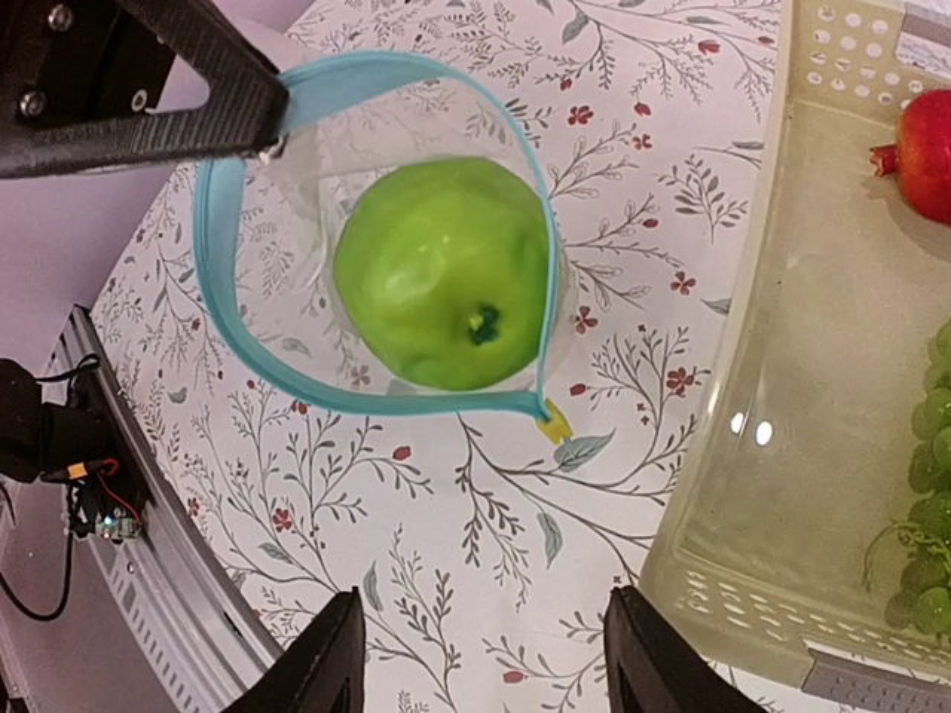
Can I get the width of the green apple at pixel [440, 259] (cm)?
6.2

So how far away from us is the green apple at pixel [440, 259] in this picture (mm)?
131

